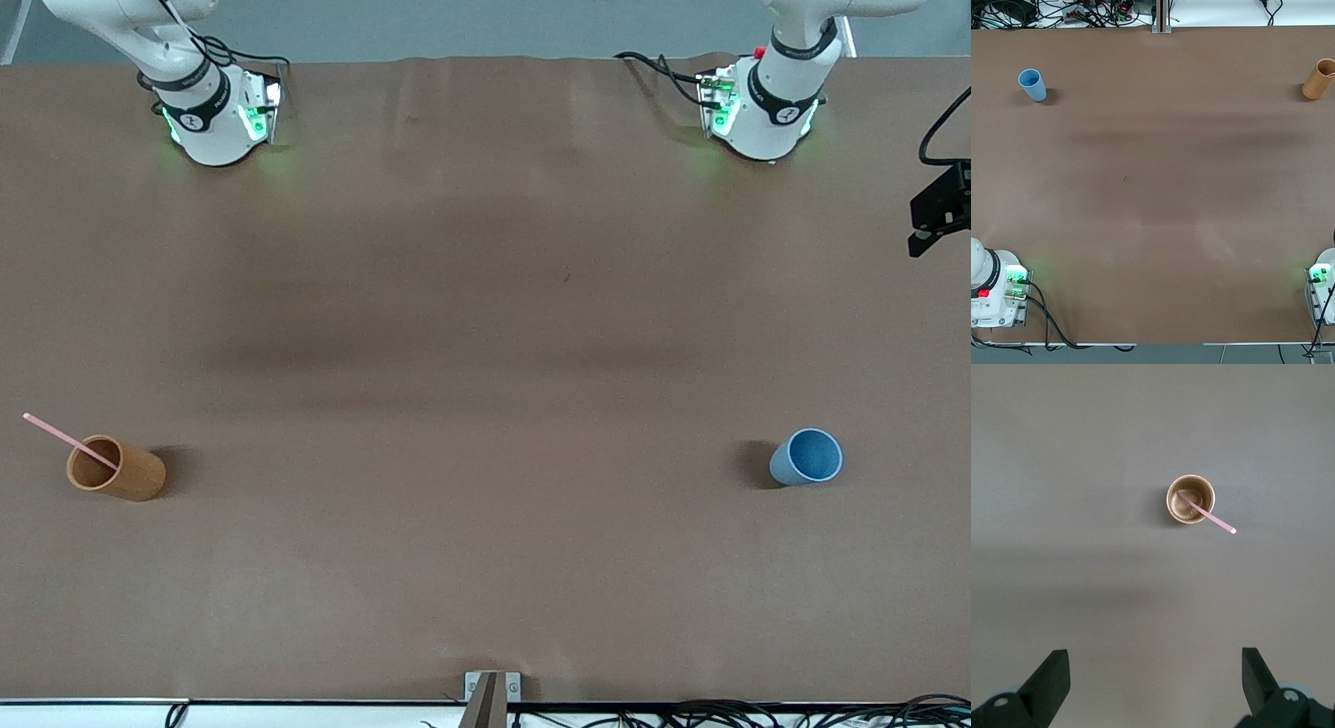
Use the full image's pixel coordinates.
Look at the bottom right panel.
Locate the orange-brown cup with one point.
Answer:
(1190, 501)

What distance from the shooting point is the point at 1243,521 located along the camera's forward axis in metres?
0.606

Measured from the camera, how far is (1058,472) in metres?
0.625

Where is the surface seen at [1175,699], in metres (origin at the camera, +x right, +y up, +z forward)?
(0.052, -0.344, 0.651)

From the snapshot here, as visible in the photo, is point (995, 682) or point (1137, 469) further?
point (995, 682)

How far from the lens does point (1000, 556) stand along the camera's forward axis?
0.650 metres

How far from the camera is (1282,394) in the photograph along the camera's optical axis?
0.577 m

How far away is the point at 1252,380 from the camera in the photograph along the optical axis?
1.901 ft

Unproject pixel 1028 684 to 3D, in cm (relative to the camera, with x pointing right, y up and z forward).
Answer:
(-5.0, -5.5, 12.0)

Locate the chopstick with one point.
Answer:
[1208, 514]

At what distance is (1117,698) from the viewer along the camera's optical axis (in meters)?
0.661

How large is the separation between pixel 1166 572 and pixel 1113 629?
0.171 m

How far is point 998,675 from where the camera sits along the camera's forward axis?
67.4 centimetres

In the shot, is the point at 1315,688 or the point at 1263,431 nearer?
the point at 1263,431

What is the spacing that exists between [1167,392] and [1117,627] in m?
0.505

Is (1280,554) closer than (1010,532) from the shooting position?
Yes

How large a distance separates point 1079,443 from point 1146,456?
0.140 metres

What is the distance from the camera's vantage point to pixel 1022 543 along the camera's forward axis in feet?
2.115

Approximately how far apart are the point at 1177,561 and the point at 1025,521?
0.332 metres
